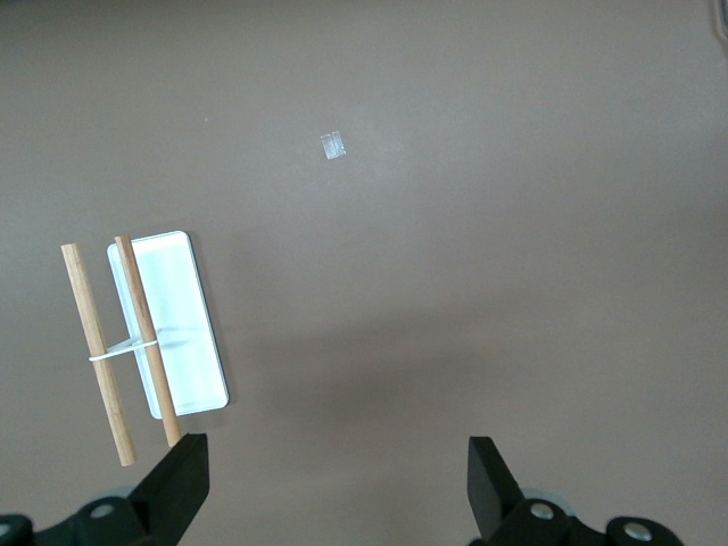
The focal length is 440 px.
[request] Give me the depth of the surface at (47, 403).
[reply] About 59.3 cm
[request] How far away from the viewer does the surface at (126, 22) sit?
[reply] About 52.8 cm
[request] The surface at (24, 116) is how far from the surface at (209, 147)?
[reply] About 23.3 cm
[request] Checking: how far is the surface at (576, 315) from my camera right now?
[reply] About 57.2 cm
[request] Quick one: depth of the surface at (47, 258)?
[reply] About 56.7 cm
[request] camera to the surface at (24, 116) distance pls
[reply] About 54.3 cm
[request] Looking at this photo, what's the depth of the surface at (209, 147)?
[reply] About 54.6 cm
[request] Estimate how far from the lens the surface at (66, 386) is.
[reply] About 59.0 cm
